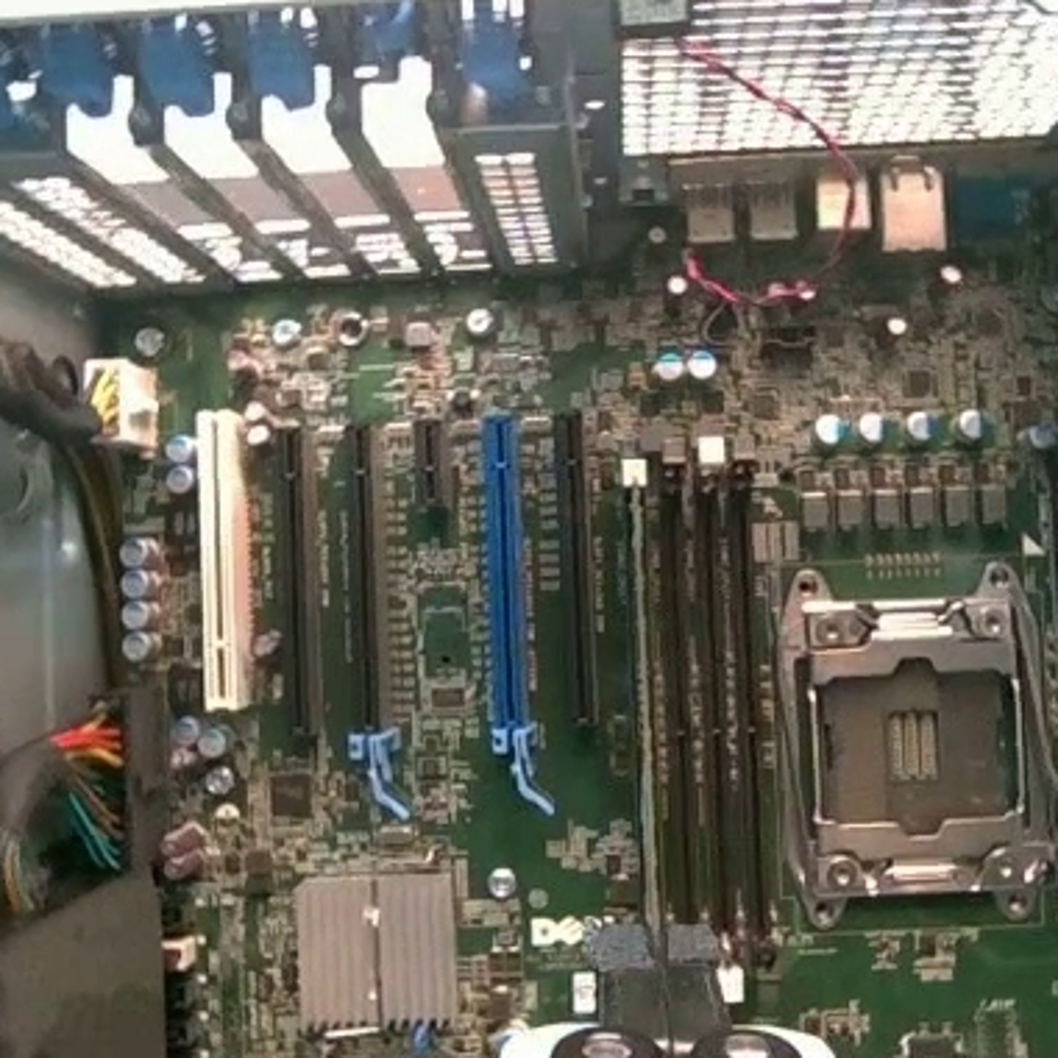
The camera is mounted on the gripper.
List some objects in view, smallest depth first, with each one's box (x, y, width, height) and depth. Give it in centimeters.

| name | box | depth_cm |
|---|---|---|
| blue expansion slot | [482, 415, 72, 401] | 31.0 |
| white expansion slot | [195, 409, 58, 301] | 31.4 |
| black memory slot | [554, 412, 45, 312] | 31.7 |
| black memory slot | [690, 473, 51, 457] | 31.8 |
| black memory slot | [727, 465, 44, 479] | 31.8 |
| black memory slot | [273, 426, 50, 323] | 31.9 |
| black memory slot | [345, 426, 42, 303] | 31.9 |
| black memory slot | [652, 465, 47, 457] | 32.3 |

